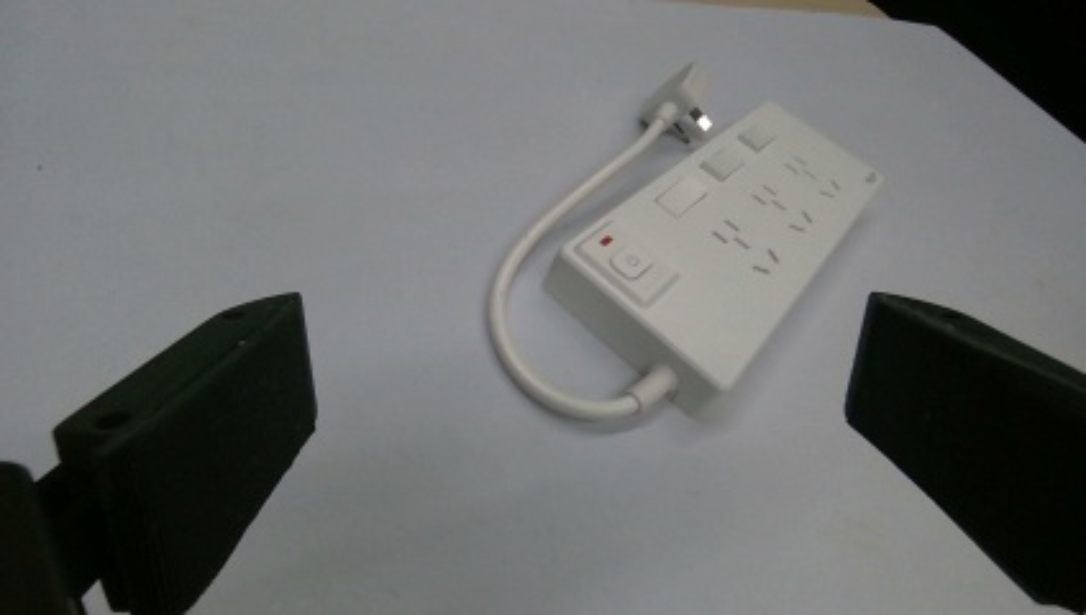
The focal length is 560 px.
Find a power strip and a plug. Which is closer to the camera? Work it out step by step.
Power strip: pixel (685, 275), depth ~ 23.4 cm
Plug: pixel (672, 106), depth ~ 31.5 cm
Compare the depths: 23.4 < 31.5
Closer: power strip
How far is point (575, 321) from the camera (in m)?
0.237
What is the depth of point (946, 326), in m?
0.077
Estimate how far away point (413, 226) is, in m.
0.244
